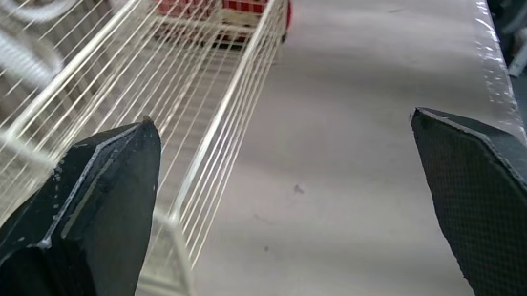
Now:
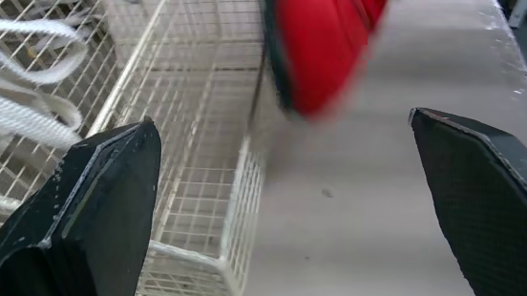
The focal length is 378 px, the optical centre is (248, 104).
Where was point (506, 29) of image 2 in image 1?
[500, 62]
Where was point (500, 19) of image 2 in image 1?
[496, 52]
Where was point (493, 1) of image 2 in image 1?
[491, 34]
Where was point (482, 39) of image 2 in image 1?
[476, 67]
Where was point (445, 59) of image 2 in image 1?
[436, 80]
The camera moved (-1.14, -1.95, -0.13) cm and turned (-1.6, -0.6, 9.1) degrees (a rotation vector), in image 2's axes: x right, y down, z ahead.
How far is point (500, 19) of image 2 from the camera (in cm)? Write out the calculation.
Match in image 1: (496, 52)
Lens distortion: small
Corrected for the turn = (496, 52) rotated by (1.6, 0.6, -9.1) degrees = (491, 1)
Shift in y = 1 - 19 = -18 px
Pixels from centre = 1 - 104 = -103 px
Depth = (focal length · move down - pixels from centre · move ahead) / shift = (378 · (-1.95) - (-103) · (-0.13)) / (-18) = (-737.1 - 13.39) / (-18) = -750.49 / (-18) = 41.7 cm
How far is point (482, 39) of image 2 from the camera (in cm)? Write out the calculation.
Match in image 1: (476, 67)
Lens distortion: small
Corrected for the turn = (476, 67) rotated by (1.6, 0.6, -9.1) degrees = (473, 20)
Shift in y = 20 - 39 = -19 px
Pixels from centre = 20 - 104 = -84 px
Depth = (focal length · move down - pixels from centre · move ahead) / shift = (378 · (-1.95) - (-84) · (-0.13)) / (-19) = (-737.1 - 10.92) / (-19) = -748.02 / (-19) = 39.4 cm
